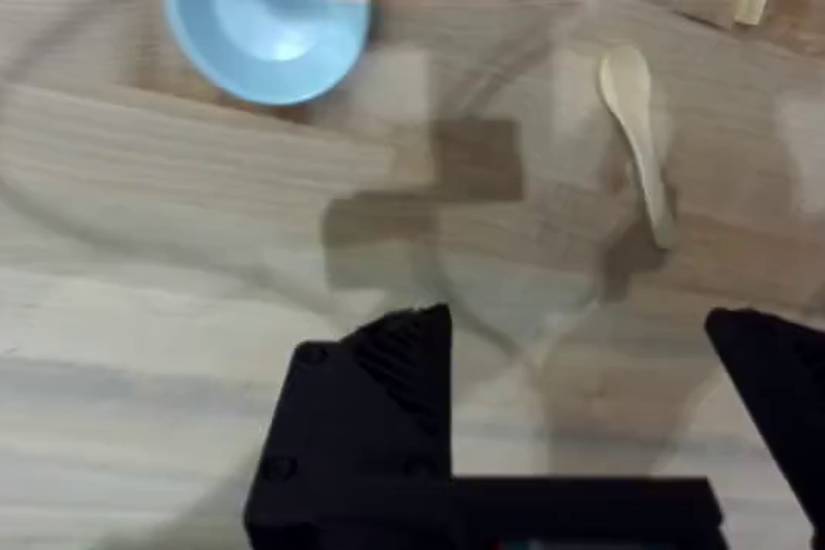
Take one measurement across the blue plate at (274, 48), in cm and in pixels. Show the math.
Physical size ≈ 7.0 cm
Opposite edges: (185, 52), (359, 52)
Size in the image = 359 - 185 = 174 px
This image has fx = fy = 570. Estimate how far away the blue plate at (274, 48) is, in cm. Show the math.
Distance = focal length × physical size / size in the image = 570 × 7.0 / 174 = 22.9 cm
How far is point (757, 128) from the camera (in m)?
0.304
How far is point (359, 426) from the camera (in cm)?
11.7
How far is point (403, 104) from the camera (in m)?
0.265
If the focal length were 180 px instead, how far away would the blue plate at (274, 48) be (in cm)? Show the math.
Distance = focal length × physical size / size in the image = 180 × 7.0 / 174 = 7.2 cm
